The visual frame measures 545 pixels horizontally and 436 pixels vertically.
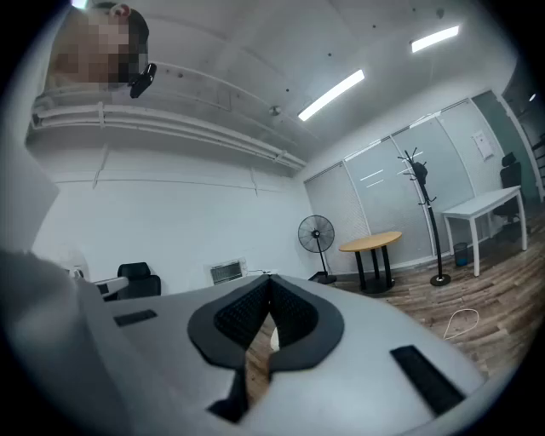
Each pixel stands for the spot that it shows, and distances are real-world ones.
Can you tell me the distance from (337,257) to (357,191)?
146.9 centimetres

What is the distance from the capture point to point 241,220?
201.0 centimetres

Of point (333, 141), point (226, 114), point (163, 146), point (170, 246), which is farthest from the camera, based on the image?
point (333, 141)

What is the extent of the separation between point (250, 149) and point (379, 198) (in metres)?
2.499

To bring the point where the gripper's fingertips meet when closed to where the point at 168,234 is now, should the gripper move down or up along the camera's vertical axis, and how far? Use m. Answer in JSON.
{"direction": "down", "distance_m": 0.192}

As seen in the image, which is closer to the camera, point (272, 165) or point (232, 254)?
point (232, 254)

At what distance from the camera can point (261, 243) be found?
211.5cm

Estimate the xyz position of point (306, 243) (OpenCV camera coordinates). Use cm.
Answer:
(69.5, 61.1, 253.7)

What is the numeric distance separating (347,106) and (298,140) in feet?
4.762

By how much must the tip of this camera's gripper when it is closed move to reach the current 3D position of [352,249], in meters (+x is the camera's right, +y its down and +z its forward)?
(1.047, 0.414, 1.377)

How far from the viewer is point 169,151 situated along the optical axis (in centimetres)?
153.8

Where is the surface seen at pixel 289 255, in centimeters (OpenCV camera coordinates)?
(33.6, 80.9, 245.3)

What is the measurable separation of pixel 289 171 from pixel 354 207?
192.5cm

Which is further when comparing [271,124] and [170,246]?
[271,124]

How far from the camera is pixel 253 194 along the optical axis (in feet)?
7.669

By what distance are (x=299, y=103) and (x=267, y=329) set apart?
3.863m

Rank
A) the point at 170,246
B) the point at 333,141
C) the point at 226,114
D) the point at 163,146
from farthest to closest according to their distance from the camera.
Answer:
the point at 333,141 → the point at 226,114 → the point at 163,146 → the point at 170,246

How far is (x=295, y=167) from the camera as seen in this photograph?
9.882 feet

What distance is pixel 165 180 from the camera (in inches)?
55.36

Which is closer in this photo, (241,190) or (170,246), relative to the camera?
(170,246)

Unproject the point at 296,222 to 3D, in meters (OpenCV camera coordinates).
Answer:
(0.566, 0.199, 2.906)

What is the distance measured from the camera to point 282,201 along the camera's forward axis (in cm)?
281.3

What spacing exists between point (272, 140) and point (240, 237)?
8.291ft

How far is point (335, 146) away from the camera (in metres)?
2.512

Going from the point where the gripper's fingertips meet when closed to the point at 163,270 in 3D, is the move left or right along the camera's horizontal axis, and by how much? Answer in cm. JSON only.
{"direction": "left", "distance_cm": 121.5}

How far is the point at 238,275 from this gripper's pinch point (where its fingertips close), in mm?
1345

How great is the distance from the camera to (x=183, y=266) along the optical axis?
50.40 inches
